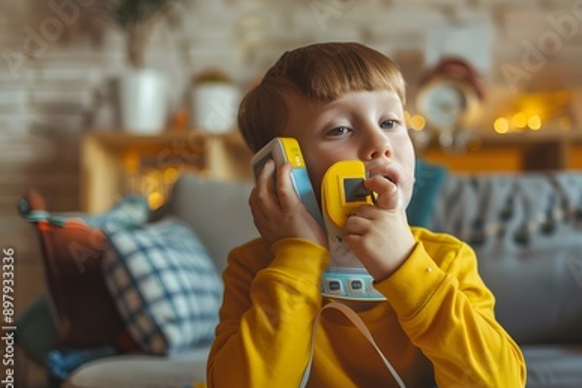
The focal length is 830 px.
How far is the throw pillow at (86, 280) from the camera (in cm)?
155.0
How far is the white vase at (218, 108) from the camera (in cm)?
264.8
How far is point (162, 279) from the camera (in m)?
1.52
